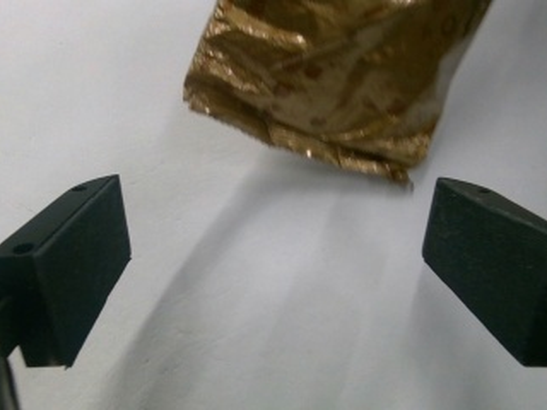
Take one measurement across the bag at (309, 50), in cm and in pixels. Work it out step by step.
True size ≈ 8.1 cm
Edge pixels: (211, 19), (446, 93)
Size in pixels = √((446 − 211)² + (93 − 19)²) = 246 px
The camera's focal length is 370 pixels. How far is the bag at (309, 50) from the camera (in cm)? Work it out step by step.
Distance = focal length × true size / size in pixels = 370 × 8.1 / 246 = 12.2 cm
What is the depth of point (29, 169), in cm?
15.2
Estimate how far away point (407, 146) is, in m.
0.13
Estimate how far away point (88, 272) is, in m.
0.08
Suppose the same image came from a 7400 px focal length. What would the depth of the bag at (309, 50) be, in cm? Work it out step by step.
Distance = focal length × true size / size in pixels = 7400 × 8.1 / 246 = 243.7 cm
